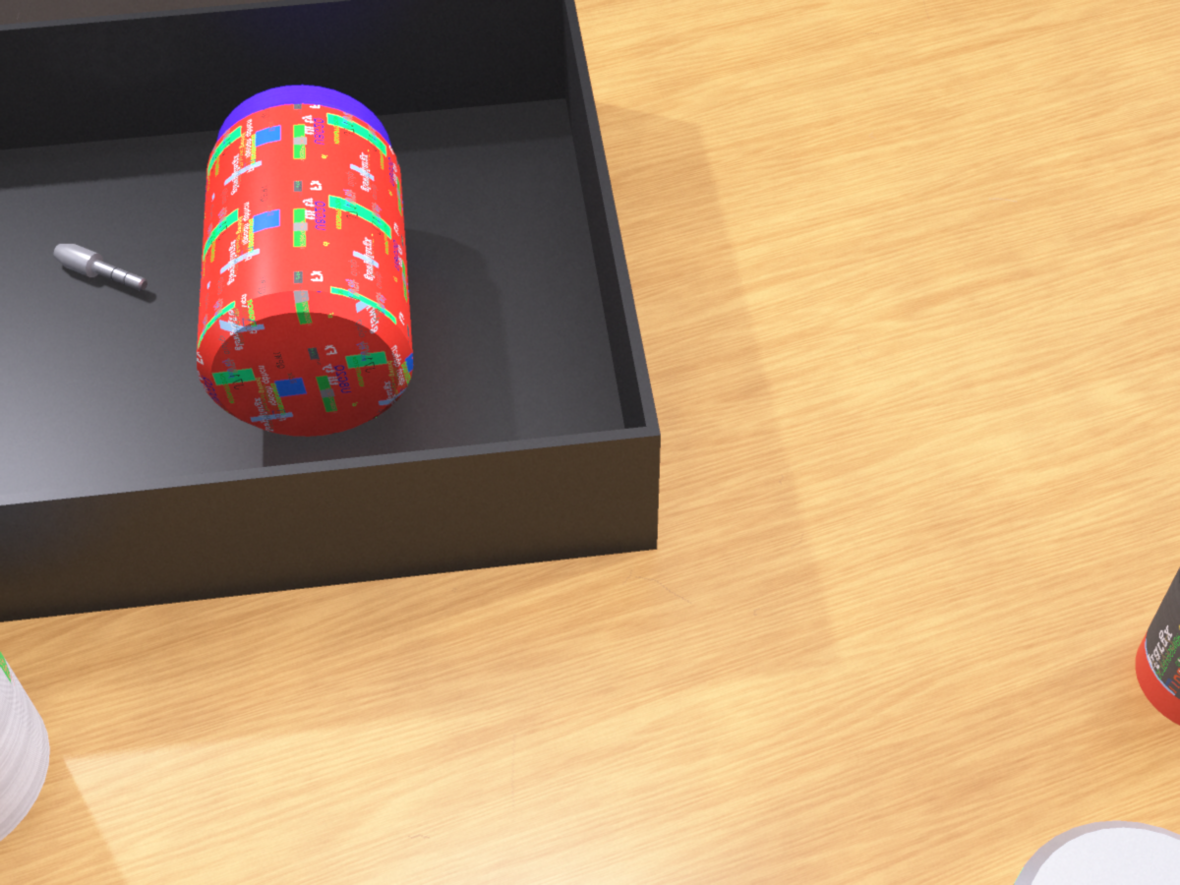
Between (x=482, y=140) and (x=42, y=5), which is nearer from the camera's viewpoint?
(x=482, y=140)

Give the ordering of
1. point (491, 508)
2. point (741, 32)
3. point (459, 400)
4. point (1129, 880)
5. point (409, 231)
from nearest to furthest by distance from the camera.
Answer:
point (1129, 880) → point (491, 508) → point (459, 400) → point (409, 231) → point (741, 32)

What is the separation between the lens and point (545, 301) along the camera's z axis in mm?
709

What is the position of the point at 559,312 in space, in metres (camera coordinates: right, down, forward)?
(-0.015, -0.061, 0.704)

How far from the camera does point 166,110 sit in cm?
77.8

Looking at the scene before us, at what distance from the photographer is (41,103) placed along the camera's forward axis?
0.766m

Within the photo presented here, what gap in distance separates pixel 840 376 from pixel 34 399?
1.193ft

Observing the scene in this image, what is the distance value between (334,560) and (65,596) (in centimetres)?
10.7

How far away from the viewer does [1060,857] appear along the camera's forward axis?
0.420 metres

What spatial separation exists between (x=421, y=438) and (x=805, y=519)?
0.170 meters

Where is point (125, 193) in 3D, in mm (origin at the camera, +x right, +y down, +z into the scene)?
(-236, -127, 762)

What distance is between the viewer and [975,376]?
67.9 centimetres

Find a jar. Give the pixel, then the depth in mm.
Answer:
[304,265], 600 mm

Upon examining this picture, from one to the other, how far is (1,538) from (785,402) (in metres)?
0.331

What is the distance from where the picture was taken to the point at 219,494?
0.558m

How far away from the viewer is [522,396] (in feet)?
2.204

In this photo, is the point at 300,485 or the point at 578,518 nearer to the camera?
the point at 300,485

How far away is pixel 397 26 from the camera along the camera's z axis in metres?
0.756
